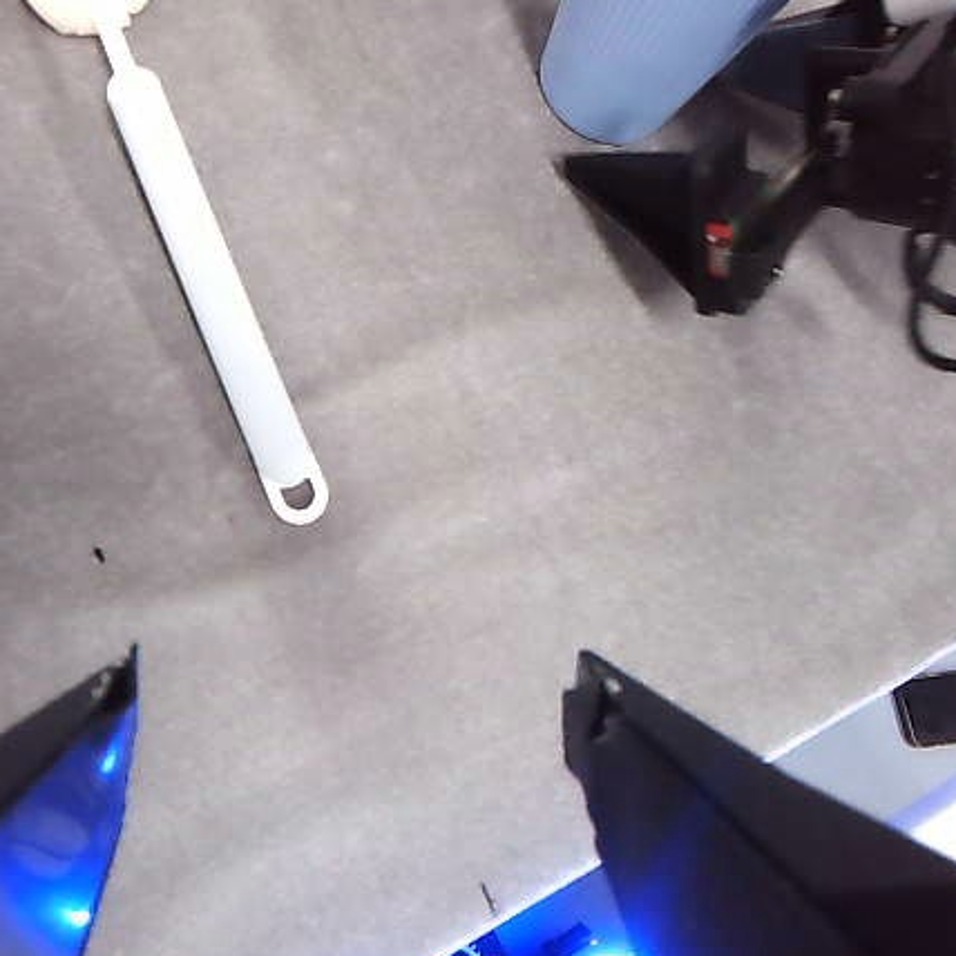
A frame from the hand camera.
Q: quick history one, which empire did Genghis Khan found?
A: The Mongol Empire
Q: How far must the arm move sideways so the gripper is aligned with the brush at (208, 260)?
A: 1.9 inches to the left
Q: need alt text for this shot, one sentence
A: A white-handled tool lies on a grey surface between robot grippers, with a blue ribbed object near the top edge.
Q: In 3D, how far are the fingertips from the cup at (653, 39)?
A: Roughly 12.4 inches
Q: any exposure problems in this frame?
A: Yes, the bright areas look washed out, including parts of the white-handled tool.
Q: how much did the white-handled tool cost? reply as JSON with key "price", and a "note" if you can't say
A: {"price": null, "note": "can't tell the price from a photo"}
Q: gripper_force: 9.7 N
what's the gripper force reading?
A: 9.7 N
